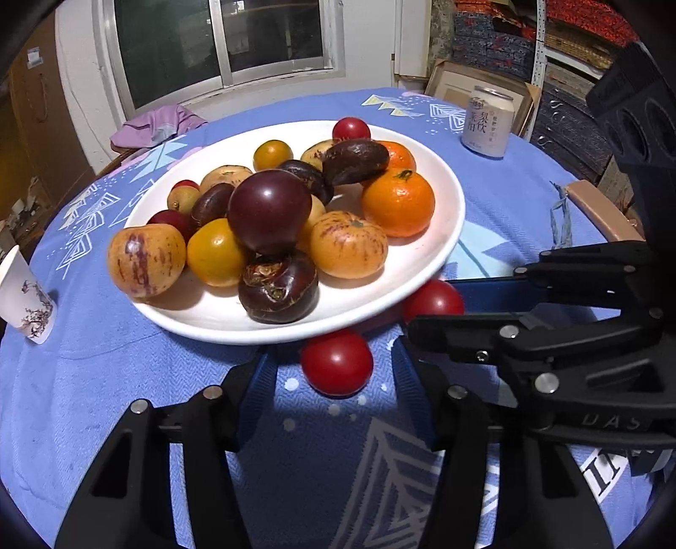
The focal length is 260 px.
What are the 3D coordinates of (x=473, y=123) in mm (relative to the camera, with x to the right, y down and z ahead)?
(174, -193, 247)

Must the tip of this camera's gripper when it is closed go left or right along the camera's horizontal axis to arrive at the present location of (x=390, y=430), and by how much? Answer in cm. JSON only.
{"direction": "right", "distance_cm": 2.5}

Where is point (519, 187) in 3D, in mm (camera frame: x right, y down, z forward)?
(207, -101, 222)

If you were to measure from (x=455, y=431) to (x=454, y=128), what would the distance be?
0.413 meters

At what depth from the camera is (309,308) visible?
0.417 ft

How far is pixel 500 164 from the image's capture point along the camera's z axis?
10.08 inches

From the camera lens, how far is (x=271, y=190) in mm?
102

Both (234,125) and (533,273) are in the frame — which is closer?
(533,273)

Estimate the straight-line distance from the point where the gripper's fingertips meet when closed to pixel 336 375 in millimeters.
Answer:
33

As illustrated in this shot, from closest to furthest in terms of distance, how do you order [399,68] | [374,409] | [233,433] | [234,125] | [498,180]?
[233,433] → [374,409] → [498,180] → [234,125] → [399,68]

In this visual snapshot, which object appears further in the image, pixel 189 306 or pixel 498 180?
pixel 498 180

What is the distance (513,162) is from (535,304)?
27.6 centimetres

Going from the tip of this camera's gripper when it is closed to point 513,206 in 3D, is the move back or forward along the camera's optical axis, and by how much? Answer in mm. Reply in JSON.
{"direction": "forward", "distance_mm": 67}

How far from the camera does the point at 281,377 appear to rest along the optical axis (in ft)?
0.389

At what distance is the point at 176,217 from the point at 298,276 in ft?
0.306

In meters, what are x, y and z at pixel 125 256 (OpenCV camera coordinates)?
(-0.091, -0.009, 0.086)

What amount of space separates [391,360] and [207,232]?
111mm

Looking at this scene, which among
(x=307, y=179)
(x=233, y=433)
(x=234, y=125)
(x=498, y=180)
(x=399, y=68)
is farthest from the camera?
(x=399, y=68)

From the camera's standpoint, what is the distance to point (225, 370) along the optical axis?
12.0 centimetres

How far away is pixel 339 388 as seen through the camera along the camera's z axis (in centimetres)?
9.8

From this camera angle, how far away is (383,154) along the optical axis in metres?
0.136

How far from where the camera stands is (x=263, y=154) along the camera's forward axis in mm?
194

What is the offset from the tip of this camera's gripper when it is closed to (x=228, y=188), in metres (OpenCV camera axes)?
(-0.064, -0.090, 0.014)

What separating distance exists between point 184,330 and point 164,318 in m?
0.014

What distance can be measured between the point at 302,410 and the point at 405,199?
120 millimetres

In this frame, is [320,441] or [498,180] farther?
[498,180]

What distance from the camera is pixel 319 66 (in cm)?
103.8
